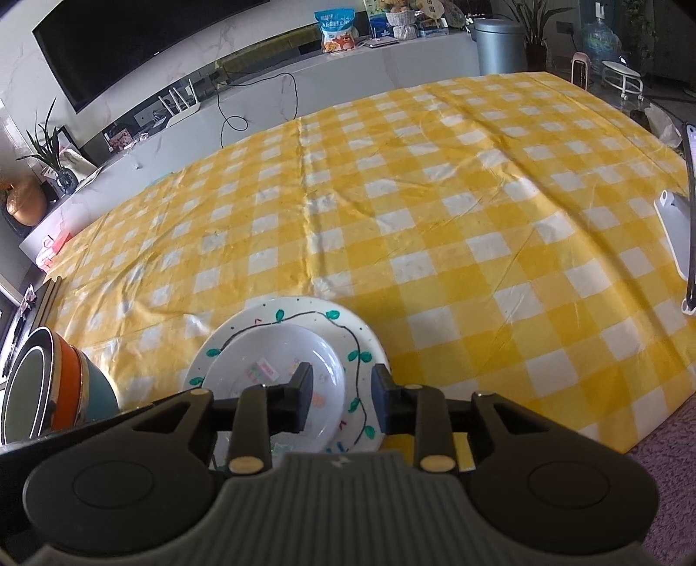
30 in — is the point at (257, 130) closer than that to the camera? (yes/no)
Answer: no
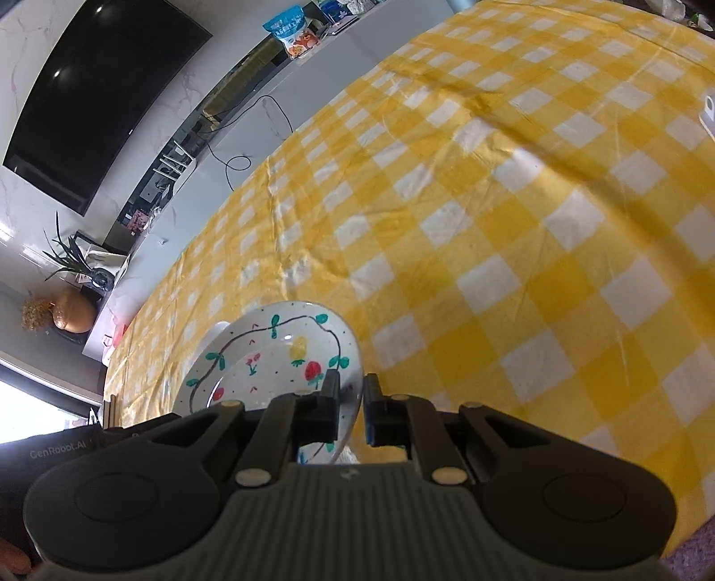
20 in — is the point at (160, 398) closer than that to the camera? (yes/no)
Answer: yes
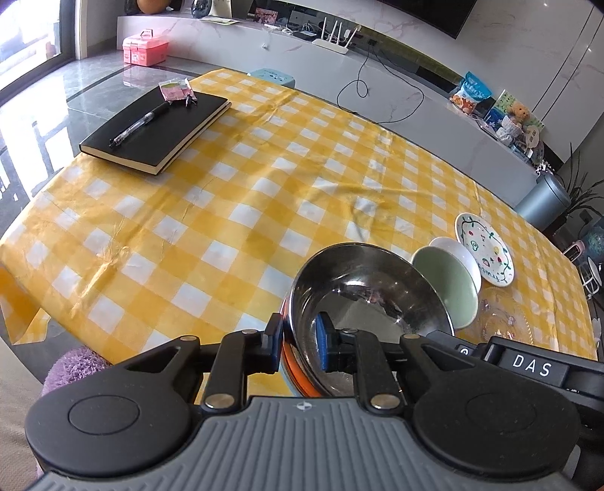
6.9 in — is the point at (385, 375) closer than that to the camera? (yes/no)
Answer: yes
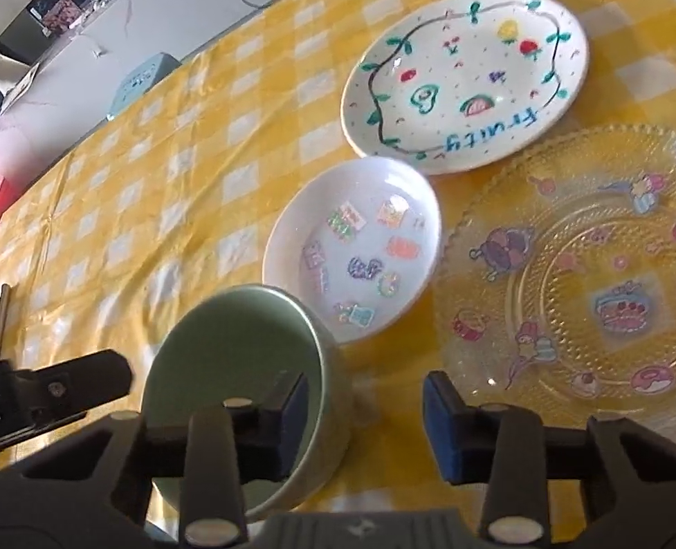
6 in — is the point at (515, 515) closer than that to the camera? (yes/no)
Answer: yes
